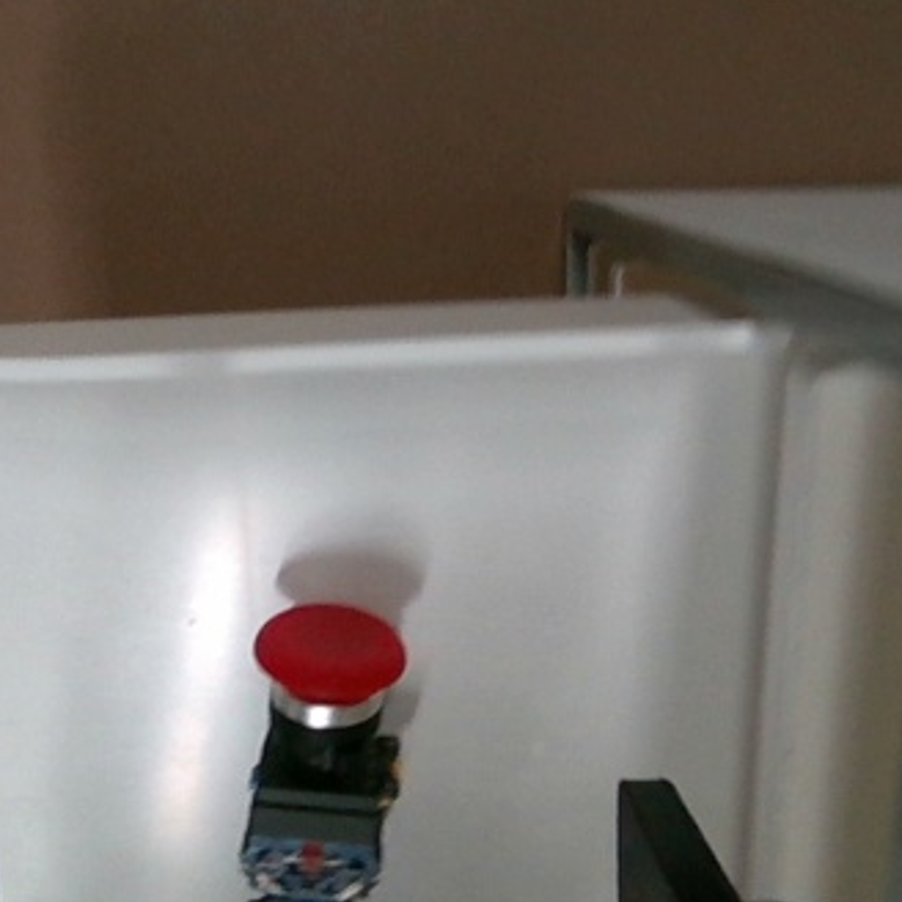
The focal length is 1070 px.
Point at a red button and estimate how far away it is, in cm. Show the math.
Location: (334, 655)
Edges: (257, 655), (405, 655)
Span in pixels = 405 - 257 = 148 px
Physical span ≈ 3.8 cm
Distance from the camera = focal length · physical span / span in pixels = 1070 · 3.8 / 148 = 27.5 cm
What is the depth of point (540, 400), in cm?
26.5
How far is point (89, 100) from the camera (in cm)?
39.7
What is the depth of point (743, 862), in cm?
29.2
